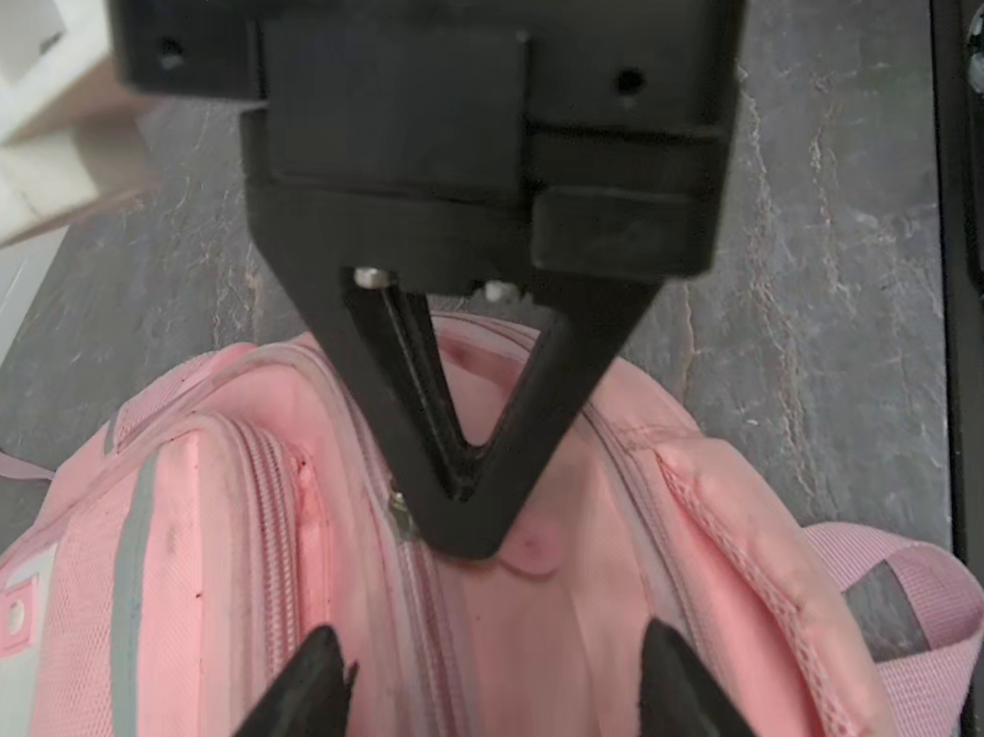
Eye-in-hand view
> In photo terms, if a rope tied to the bag at x=221, y=532 is pulled rightwards, does the bag at x=221, y=532 move toward the centre or away from the centre?
toward the centre
> Which side of the frame should the arm head for if it wants to avoid the bag at x=221, y=532: left or right?
right
